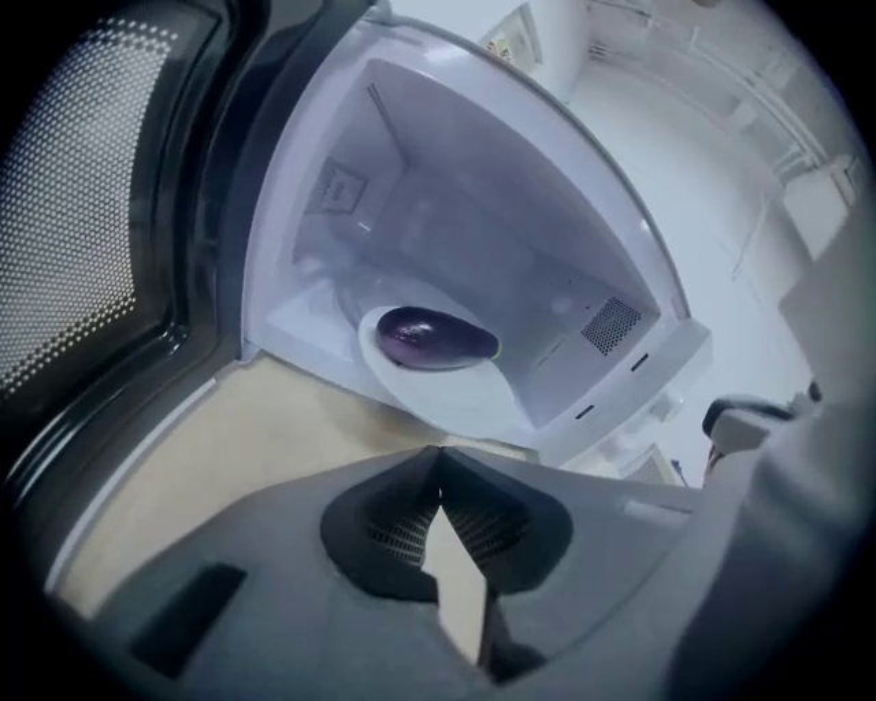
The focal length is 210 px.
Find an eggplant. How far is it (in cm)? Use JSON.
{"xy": [424, 340], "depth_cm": 13.9}
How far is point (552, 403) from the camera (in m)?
0.211
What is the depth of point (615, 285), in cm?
18.2
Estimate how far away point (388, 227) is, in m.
0.314
